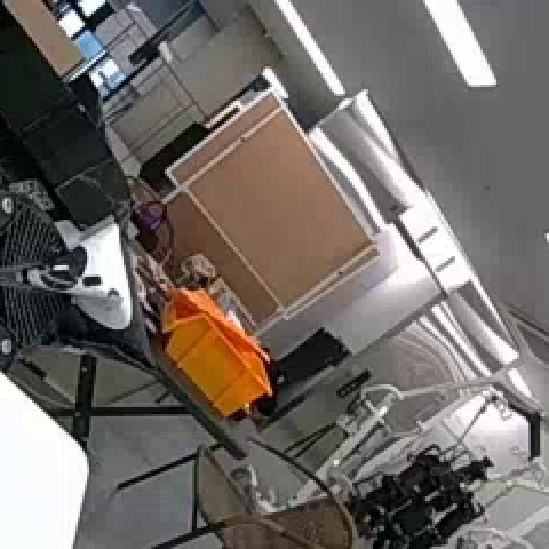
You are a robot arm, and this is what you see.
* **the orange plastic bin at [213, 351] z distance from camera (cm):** 135.7
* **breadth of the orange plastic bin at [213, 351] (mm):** 190
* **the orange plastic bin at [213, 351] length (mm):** 354
